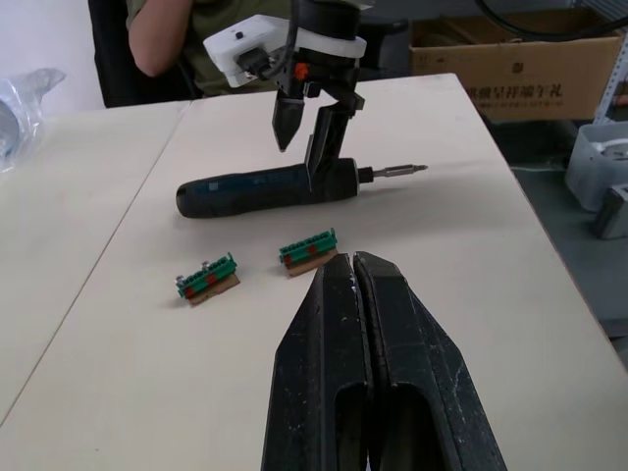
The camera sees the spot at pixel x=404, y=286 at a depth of 75 millimeters.
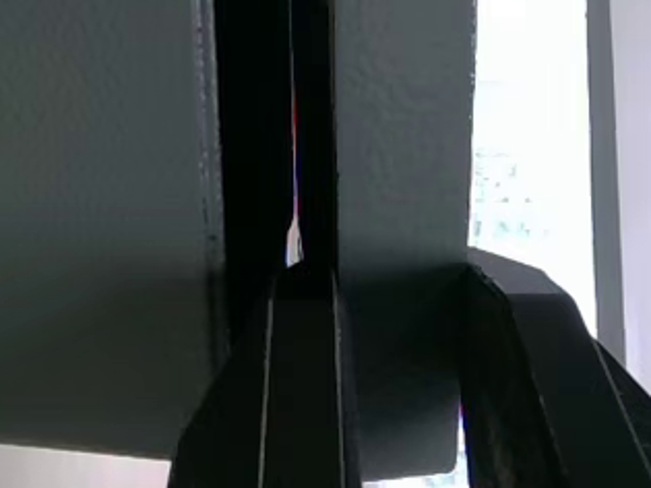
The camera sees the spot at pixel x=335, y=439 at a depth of 67 millimeters.
